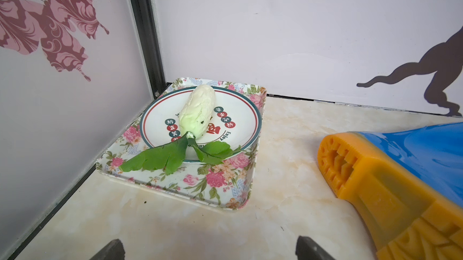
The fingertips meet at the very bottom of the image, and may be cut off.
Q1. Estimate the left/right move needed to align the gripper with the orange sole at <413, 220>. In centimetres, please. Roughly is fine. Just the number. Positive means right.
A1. 16

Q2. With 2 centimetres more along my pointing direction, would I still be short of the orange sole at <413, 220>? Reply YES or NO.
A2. YES

